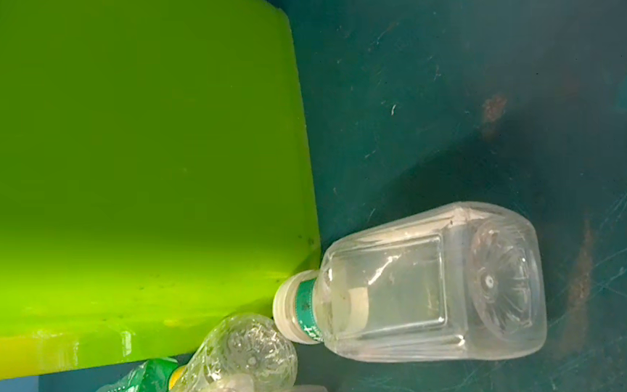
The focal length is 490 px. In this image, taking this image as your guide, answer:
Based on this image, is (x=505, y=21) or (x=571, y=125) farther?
(x=505, y=21)

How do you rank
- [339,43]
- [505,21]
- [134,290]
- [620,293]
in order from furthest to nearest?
[339,43] > [134,290] > [505,21] > [620,293]

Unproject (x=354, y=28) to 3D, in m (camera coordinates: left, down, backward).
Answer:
(-0.031, -0.107, -0.336)

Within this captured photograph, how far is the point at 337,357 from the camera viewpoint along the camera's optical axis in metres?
0.31

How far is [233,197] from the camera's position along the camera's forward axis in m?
0.30

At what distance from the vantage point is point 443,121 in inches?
10.38

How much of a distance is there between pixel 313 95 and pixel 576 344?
241mm

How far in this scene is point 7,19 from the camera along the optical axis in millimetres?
252

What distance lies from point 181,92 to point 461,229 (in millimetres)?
194

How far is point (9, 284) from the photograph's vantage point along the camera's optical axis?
0.758 feet

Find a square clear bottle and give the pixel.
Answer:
(420, 284)

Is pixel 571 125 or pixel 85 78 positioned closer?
pixel 571 125

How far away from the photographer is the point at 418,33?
28.8 centimetres

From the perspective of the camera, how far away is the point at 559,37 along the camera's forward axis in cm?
21.5

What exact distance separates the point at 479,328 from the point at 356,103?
189 mm

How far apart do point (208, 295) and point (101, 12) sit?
0.510ft

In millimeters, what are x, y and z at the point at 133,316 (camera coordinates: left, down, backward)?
(96, 63, -289)

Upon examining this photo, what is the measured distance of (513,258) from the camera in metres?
0.19
